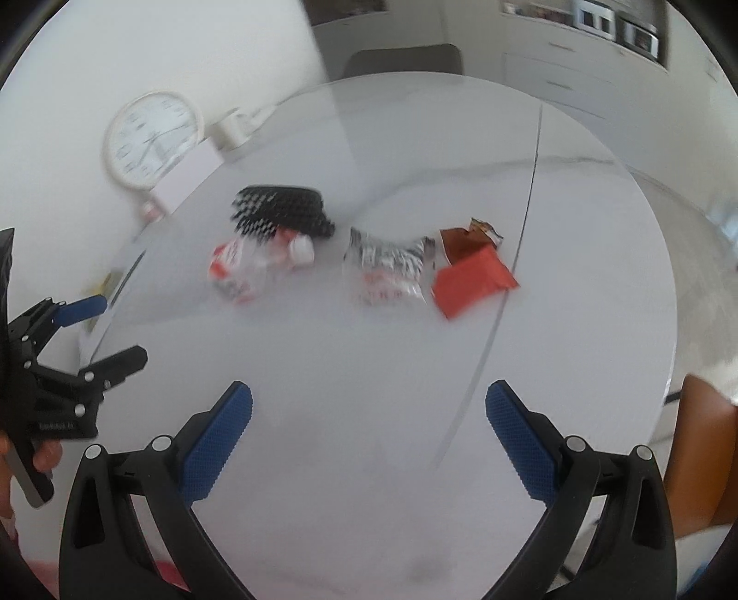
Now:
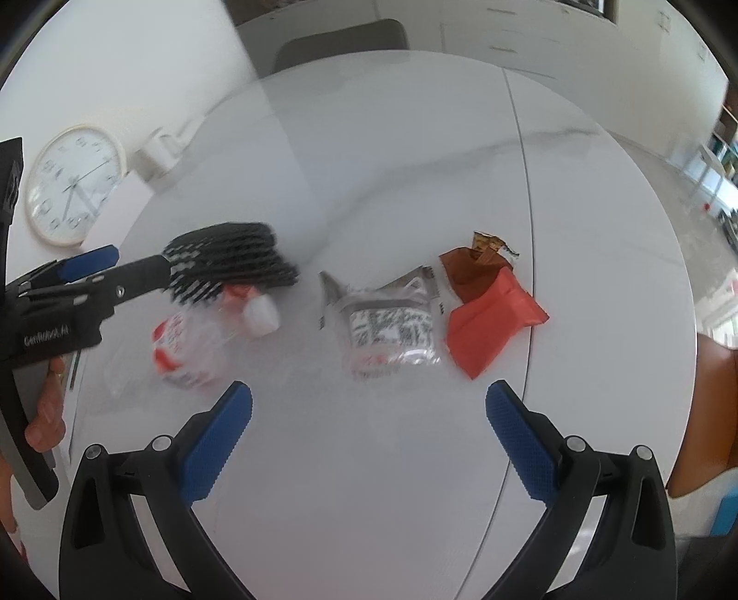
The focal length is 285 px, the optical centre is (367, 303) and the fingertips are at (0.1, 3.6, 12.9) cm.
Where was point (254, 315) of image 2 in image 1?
[296, 248]
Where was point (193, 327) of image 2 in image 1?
[247, 249]
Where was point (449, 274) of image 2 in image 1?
[445, 245]
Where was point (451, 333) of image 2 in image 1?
[437, 285]
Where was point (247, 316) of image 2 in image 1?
[291, 249]
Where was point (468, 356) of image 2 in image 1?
[447, 301]
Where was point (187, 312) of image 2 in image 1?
[246, 239]
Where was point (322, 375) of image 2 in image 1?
[336, 297]
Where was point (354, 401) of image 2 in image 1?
[356, 318]
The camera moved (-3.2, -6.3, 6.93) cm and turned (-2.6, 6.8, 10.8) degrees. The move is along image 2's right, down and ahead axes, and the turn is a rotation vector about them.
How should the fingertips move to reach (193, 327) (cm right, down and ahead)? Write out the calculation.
Same point in image 1: (247, 249)
Lens distortion: too large to triangulate
Depth by eye ~ 20.5 cm
Right of the camera ~ -14.6 cm
Down from the camera ~ 1.9 cm
From the fingertips = (right, down, depth) - fingertips = (-14.6, 1.9, 20.5) - (0.1, 3.6, 12.9) = (-14.7, -1.7, 7.6) cm
Would the fingertips close on that exact spot? no
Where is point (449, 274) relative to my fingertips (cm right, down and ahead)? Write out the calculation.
Same point in image 1: (445, 245)
Lens distortion: small
With the camera's turn undone = (445, 245) rotated by (2.6, -6.8, -10.8) degrees = (397, 223)
Disparity in x = 397 - 449 = -52 px
Pixels from centre = 397 - 367 = 30 px
Depth = (focal length * move right - pixels from centre * move ahead) / disparity = (285 * (-3.2) - 30 * 6.93) / (-52) = (-912 - 207.9) / (-52) = -1119.9 / (-52) = 21.5 cm
Right of the camera ~ 6.3 cm
Down from the camera ~ -2.3 cm
From the fingertips = (right, down, depth) - fingertips = (6.3, -2.3, 21.5) - (0.1, 3.6, 12.9) = (6.2, -5.9, 8.6) cm
Would the fingertips close on that exact spot? no
